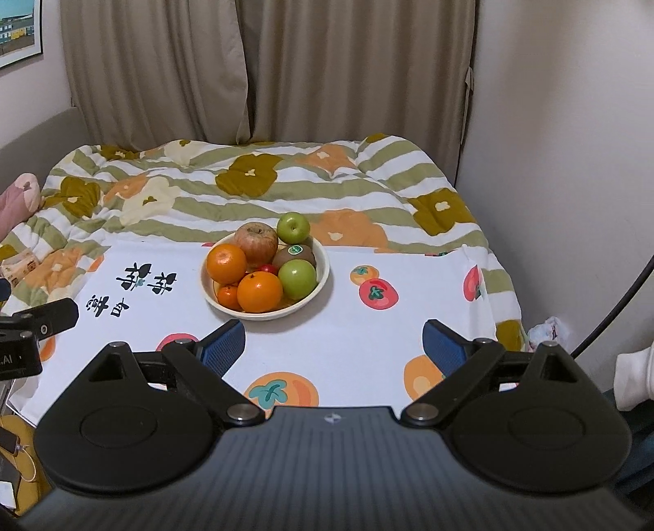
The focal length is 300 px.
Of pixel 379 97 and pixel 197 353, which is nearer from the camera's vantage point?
pixel 197 353

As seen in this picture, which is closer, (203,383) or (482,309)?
(203,383)

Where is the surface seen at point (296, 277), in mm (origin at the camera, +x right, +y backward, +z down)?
(-46, -405, 35)

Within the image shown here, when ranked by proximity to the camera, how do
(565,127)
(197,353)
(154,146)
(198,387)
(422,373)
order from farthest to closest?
(154,146) → (565,127) → (422,373) → (197,353) → (198,387)

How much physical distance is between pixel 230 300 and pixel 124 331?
0.18 m

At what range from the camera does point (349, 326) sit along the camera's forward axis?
0.40 metres

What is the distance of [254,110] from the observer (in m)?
1.26

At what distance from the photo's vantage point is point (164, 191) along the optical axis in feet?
3.31

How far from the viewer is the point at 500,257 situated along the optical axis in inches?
41.87

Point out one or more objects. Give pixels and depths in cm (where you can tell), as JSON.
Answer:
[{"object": "white sleeve", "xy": [634, 376]}, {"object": "cream bowl", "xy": [266, 317], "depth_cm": 37.4}, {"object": "reddish apple", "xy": [256, 242], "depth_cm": 44.0}, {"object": "stickered kiwi", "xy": [295, 256], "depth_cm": 44.6}, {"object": "white fruit-print cloth", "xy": [360, 339], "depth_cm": 38.8}]

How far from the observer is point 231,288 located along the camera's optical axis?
40.0cm

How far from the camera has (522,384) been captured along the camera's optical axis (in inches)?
2.30

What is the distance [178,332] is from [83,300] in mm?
227

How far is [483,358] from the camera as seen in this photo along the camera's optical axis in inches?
3.02

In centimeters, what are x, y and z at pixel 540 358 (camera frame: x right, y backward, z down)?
(6.2, -7.1, 3.2)

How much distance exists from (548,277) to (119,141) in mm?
2102

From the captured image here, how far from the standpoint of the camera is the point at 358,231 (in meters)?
0.84

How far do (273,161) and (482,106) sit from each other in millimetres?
929
